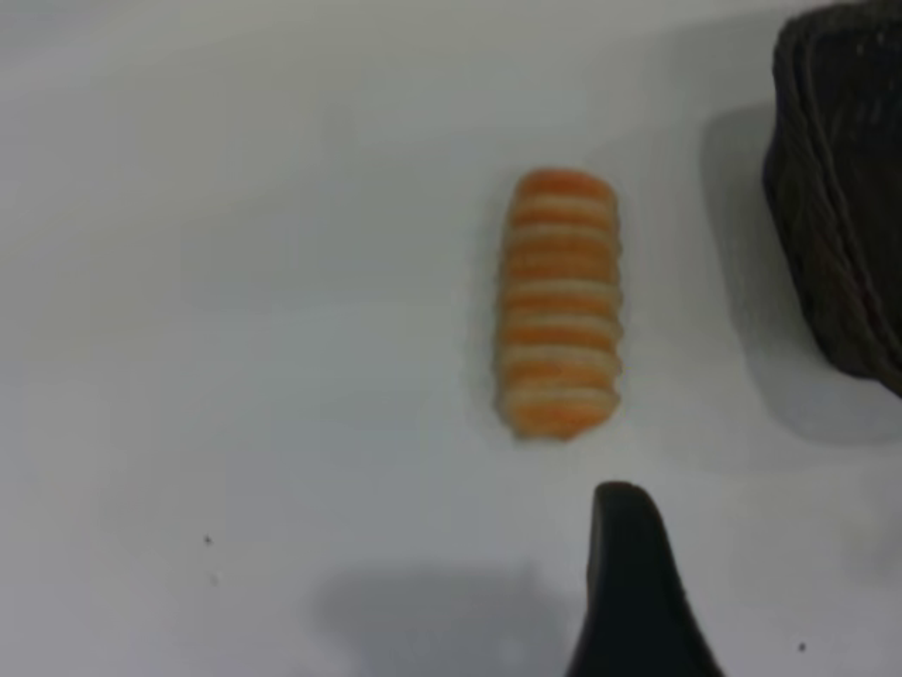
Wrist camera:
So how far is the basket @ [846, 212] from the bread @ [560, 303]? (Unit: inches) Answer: about 5.5 in
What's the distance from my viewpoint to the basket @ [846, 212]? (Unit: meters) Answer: about 0.409 m
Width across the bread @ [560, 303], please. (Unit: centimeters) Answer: about 6.4 cm
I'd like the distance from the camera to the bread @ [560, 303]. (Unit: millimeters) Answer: about 442 mm
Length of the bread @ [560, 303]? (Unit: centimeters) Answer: about 14.7 cm
